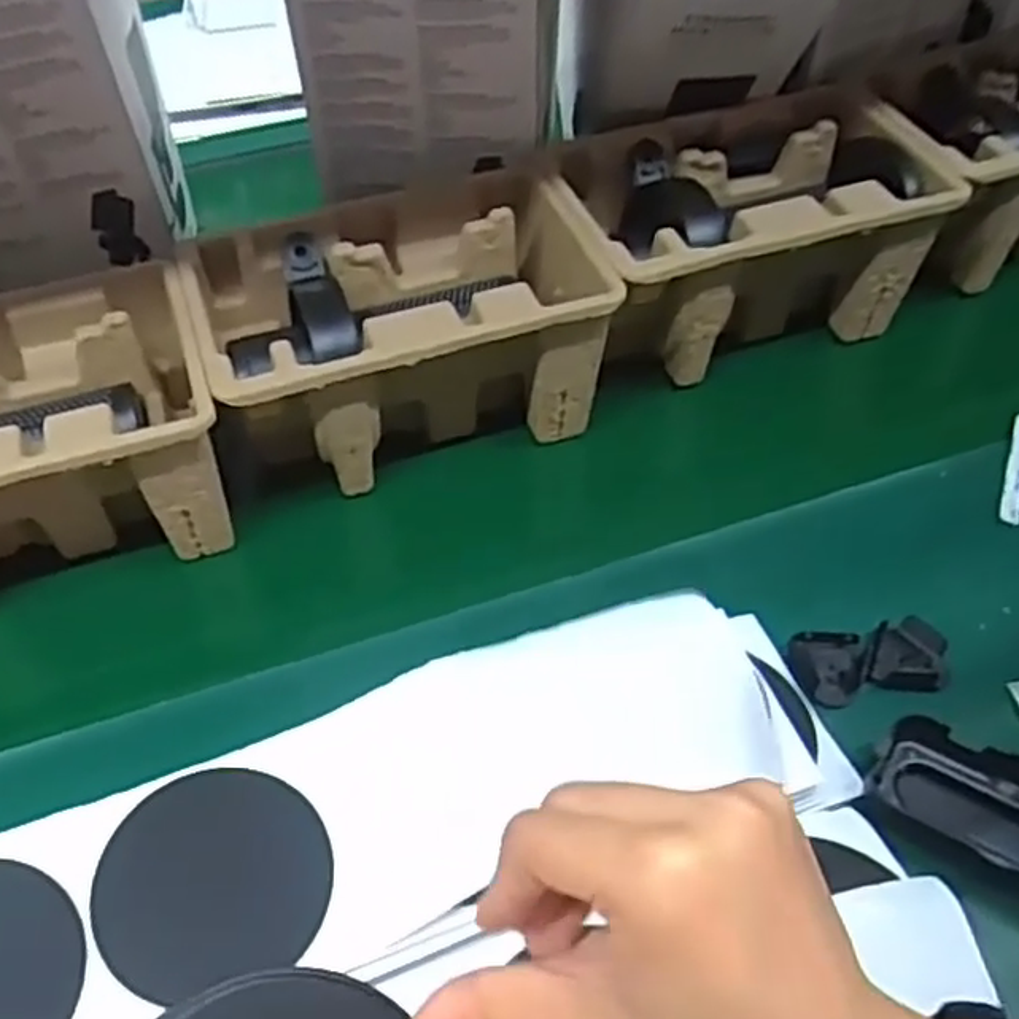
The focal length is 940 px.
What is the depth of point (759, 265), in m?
0.56
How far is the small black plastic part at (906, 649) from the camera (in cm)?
47.0
